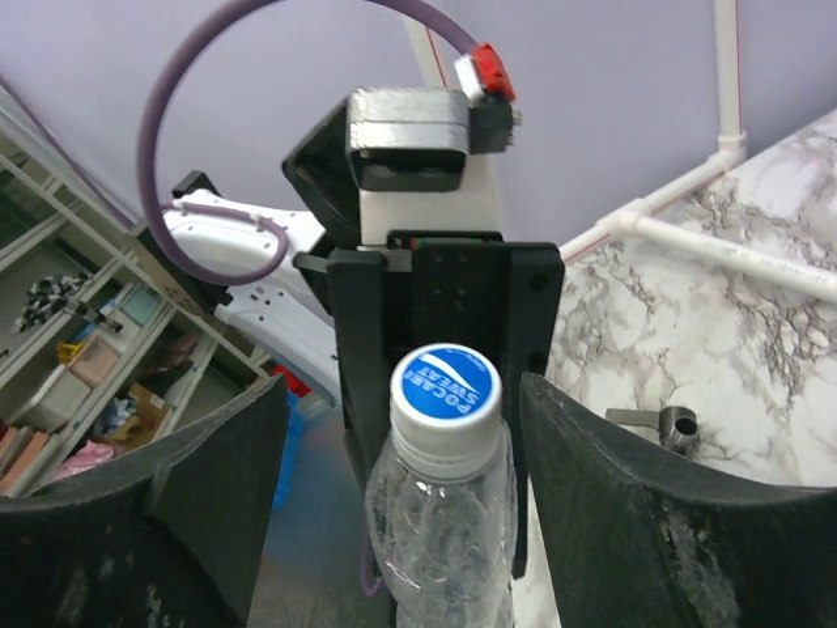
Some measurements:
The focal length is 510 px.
The width of the white-and-blue cap at (446,389) is 1.1 in.
Seen from the camera, of the white-and-blue cap at (446,389) and the white pipe at (815,281) the further one is the white pipe.
